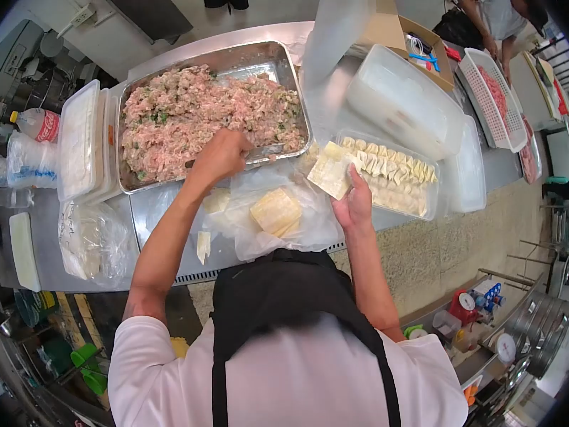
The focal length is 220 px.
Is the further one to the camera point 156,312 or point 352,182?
point 352,182

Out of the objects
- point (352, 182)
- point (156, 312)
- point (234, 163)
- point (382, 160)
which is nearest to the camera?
point (156, 312)

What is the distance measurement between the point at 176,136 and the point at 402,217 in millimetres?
609

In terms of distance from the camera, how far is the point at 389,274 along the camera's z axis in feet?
4.997

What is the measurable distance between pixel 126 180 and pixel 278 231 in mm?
422

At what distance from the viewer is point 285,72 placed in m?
0.463

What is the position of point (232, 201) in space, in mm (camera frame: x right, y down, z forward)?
(-119, -28, 496)

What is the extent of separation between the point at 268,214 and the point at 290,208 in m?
0.048

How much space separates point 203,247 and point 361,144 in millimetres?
460

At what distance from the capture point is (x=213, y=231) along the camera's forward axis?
50.6cm

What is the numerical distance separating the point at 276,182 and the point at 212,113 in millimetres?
220

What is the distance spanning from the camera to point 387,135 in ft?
1.628

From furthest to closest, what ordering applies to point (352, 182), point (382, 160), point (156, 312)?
point (382, 160) → point (352, 182) → point (156, 312)

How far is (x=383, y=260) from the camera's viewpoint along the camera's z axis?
4.999 feet

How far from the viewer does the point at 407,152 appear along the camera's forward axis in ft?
1.601

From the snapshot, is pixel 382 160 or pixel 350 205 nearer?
pixel 350 205

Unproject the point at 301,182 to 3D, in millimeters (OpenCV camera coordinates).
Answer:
(39, -73, 501)

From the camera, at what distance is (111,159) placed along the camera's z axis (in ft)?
1.402

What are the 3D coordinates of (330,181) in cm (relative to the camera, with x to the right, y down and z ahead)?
(8.8, -6.1, 40.7)

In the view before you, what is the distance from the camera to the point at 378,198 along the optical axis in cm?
50.9

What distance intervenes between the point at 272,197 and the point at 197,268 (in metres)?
0.266

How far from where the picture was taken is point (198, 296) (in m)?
1.424

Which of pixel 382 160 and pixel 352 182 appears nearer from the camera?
pixel 352 182
